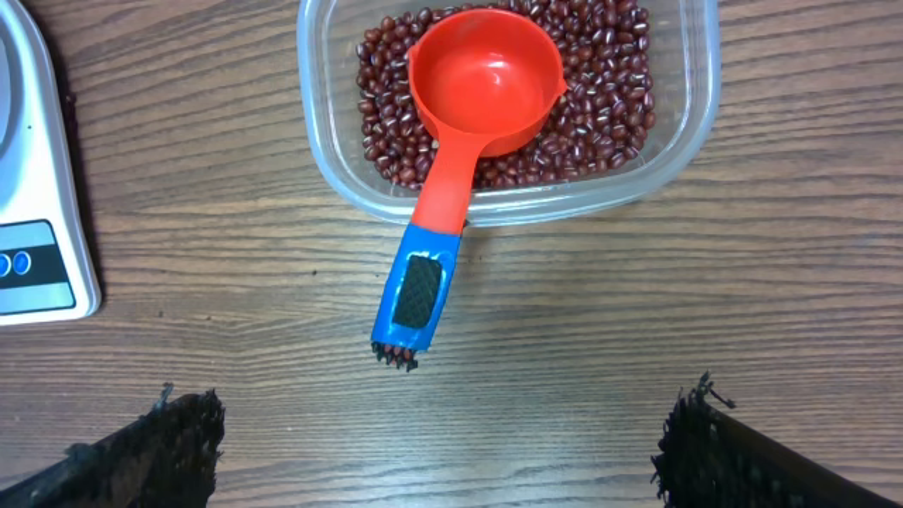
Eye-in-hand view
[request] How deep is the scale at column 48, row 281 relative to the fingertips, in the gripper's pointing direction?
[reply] The scale at column 48, row 281 is 6.7 in ahead.
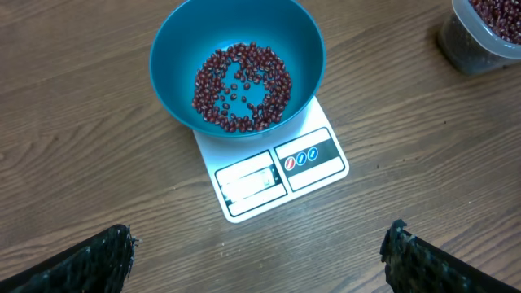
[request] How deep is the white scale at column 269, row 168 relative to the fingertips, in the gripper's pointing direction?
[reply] The white scale at column 269, row 168 is 7.5 in ahead.
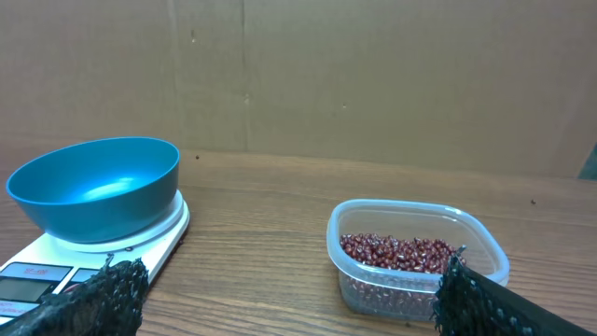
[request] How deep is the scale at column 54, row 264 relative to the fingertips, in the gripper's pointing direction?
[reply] The scale at column 54, row 264 is 6.5 in ahead.
